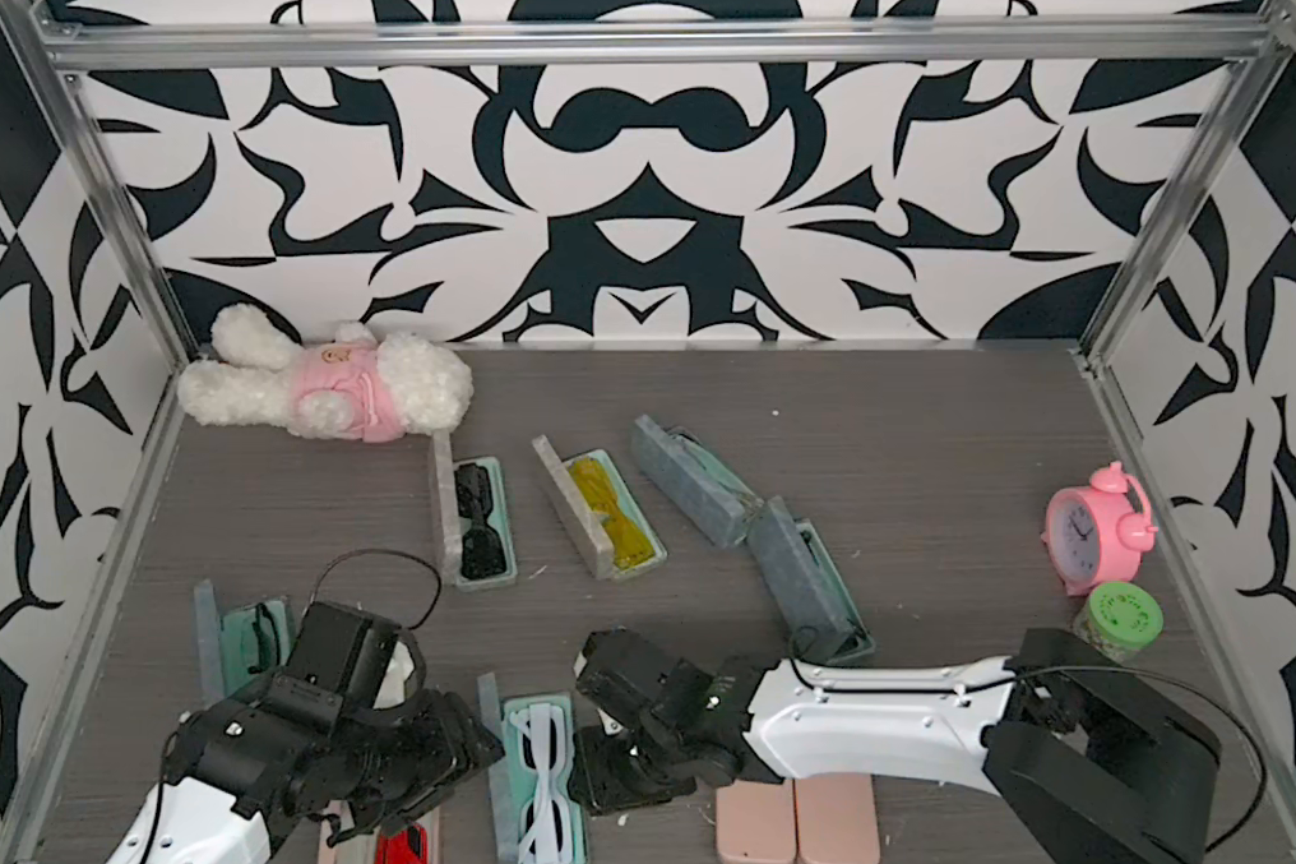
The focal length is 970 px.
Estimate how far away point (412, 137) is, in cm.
104.1
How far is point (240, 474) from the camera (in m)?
1.08
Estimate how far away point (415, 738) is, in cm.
70.6
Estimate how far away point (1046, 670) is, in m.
0.50
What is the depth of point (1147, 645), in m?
0.94
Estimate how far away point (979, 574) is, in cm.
101.6
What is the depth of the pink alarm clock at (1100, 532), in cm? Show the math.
Physical span ~ 12.4 cm
Endpoints: (1047, 559), (1152, 506)
Span in pixels = sqrt((1152 - 1047)**2 + (559 - 506)**2) = 118 px
Distance from the camera = focal length * physical span / span in pixels = 970 * 12.4 / 118 = 101.9 cm
